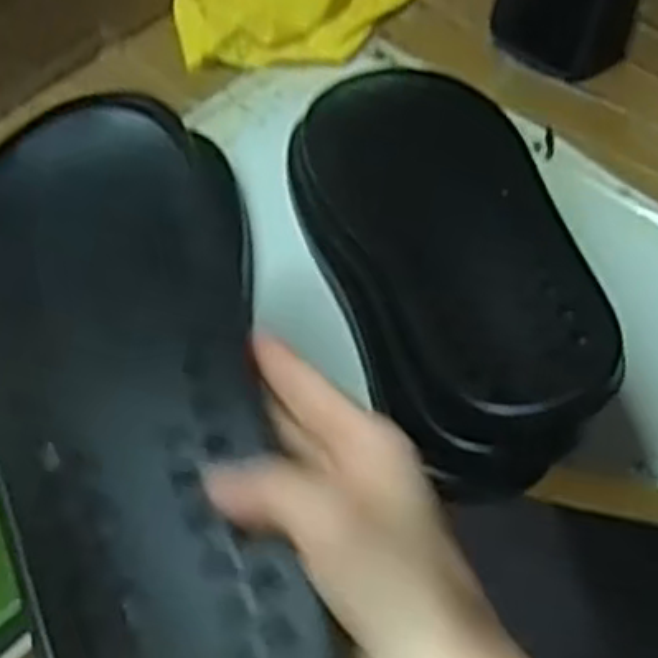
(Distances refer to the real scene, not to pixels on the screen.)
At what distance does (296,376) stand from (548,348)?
161mm

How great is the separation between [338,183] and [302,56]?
174mm

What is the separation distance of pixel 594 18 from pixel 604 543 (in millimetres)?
768

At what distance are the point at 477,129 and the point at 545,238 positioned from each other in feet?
0.35

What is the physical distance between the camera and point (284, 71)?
758 mm

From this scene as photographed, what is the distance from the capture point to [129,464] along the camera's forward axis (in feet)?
1.22

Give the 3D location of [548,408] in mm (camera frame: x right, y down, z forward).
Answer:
(101, 37, 476)

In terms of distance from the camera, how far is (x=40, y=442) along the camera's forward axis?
14.69 inches

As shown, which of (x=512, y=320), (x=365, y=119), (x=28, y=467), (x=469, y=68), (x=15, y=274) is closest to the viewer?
(x=28, y=467)

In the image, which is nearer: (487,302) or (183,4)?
(487,302)

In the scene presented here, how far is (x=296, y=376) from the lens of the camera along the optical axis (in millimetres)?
383

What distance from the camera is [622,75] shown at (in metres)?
0.72

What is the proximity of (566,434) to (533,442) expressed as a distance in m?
0.02

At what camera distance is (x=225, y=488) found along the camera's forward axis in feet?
1.14

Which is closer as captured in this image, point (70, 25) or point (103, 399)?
point (103, 399)

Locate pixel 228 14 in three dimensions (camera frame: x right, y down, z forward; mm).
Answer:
(-70, -222, 765)

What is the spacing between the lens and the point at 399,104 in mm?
656

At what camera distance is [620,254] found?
64.0 centimetres

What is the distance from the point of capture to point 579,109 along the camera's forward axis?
70.7 centimetres

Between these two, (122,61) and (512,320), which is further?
(122,61)

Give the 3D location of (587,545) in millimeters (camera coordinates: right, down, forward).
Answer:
(328, 273, 1289)

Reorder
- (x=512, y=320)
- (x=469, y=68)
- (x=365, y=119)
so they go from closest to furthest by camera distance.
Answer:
(x=512, y=320), (x=365, y=119), (x=469, y=68)

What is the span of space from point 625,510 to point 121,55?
48.0cm
